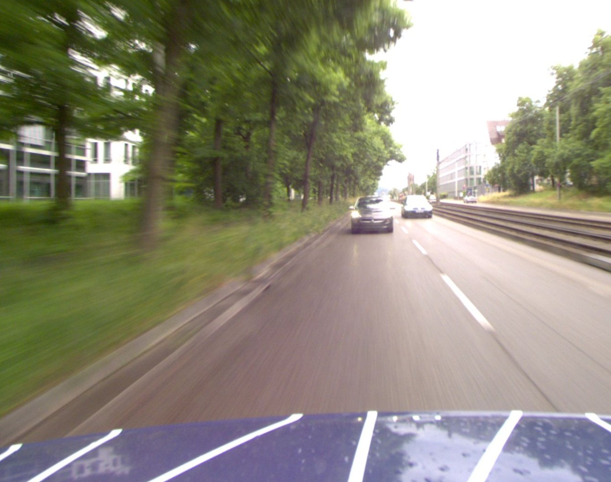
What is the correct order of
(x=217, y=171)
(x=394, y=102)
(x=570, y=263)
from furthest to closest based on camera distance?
(x=217, y=171) → (x=394, y=102) → (x=570, y=263)

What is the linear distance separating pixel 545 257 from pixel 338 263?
5.05 meters

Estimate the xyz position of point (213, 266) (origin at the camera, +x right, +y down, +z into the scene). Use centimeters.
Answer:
(-146, 41, 764)

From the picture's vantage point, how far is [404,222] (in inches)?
894

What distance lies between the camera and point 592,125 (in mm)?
36426

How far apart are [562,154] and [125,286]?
136 ft

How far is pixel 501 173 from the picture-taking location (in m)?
63.7

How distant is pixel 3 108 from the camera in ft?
49.1

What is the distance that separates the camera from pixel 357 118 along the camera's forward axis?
69.7 ft

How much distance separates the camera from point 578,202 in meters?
34.6

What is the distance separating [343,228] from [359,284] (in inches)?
517

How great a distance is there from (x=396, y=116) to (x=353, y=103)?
3259mm

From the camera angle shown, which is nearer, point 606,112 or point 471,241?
point 471,241

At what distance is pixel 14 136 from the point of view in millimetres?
17479

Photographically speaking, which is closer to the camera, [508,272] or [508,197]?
[508,272]

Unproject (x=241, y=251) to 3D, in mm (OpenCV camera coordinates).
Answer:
(-1119, 182, 8474)

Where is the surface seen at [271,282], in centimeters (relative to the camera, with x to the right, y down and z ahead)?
(-55, 75, 832)

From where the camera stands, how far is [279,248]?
10635mm

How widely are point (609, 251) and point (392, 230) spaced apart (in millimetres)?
8896

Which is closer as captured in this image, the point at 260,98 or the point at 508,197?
the point at 260,98

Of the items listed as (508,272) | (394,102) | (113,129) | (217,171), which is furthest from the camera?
(217,171)

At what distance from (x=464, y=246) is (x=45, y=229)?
1303 centimetres

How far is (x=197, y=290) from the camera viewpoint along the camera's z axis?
6.42 metres
